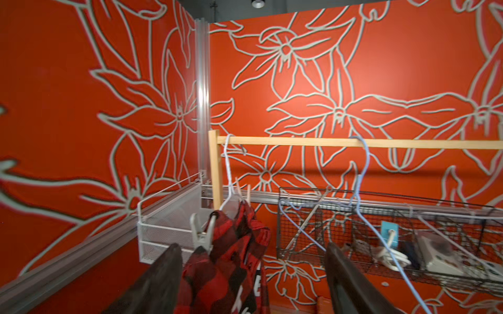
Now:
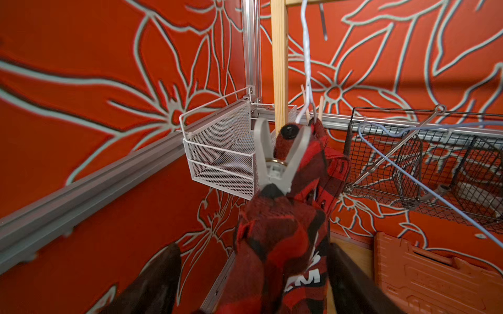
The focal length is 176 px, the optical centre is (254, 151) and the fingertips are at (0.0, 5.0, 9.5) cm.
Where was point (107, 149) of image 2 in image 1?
[67, 237]
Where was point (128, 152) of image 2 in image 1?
[85, 238]
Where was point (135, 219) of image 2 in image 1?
out of view
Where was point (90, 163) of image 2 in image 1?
[47, 252]
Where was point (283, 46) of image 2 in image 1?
[216, 158]
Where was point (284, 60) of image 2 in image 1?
[217, 166]
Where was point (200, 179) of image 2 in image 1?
[148, 258]
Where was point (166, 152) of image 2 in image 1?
[119, 236]
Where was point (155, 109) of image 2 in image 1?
[117, 198]
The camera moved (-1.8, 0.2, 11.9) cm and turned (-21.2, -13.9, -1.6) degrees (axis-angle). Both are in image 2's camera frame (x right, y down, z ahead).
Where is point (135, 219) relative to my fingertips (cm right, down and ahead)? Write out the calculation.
In image 1: out of view, so can't triangulate
Depth by eye ≈ 27.8 cm
Right of the camera ≈ -18.9 cm
Down from the camera ≈ 10.1 cm
Offset = (right, down, depth) - fingertips = (-18.9, 10.1, 27.8) - (0.0, 5.0, 9.5) = (-18.9, 5.1, 18.3) cm
Between the fingers? no
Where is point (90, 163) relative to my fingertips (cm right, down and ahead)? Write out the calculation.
In image 1: (47, 252)
Lens distortion: small
Without the rotation = (47, 252) rotated by (21.2, 13.9, 1.6) degrees = (140, 163)
Shift in x = 140 - 90 = 50 px
Pixels from centre = 140 - 254 = -114 px
Depth = (focal length × move right - pixels from centre × move ahead) / shift = (176 × (-1.8) - (-114) × 11.9) / 50 = (-316.8 - (-1356.6)) / 50 = 1039.8 / 50 = 20.8 cm
Right of the camera ≈ -19.5 cm
Down from the camera ≈ 1.3 cm
Offset = (right, down, depth) - fingertips = (-19.5, 1.3, 20.8) - (0.0, 5.0, 9.5) = (-19.5, -3.7, 11.3) cm
Between the fingers? no
